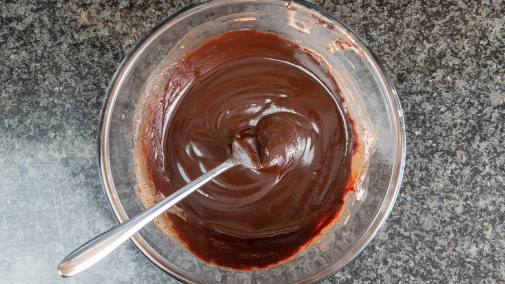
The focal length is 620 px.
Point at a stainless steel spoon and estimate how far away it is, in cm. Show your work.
Pixel: (153, 212)
Endpoints: (59, 274), (254, 146)
Apparent size = sqrt((254 - 59)^2 + (274 - 146)^2) = 233 px
Physical size ≈ 15.5 cm
Depth = focal length * physical size / apparent size = 620 * 15.5 / 233 = 41.2 cm
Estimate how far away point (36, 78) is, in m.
0.54
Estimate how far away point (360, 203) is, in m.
0.48
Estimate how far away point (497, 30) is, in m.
0.53
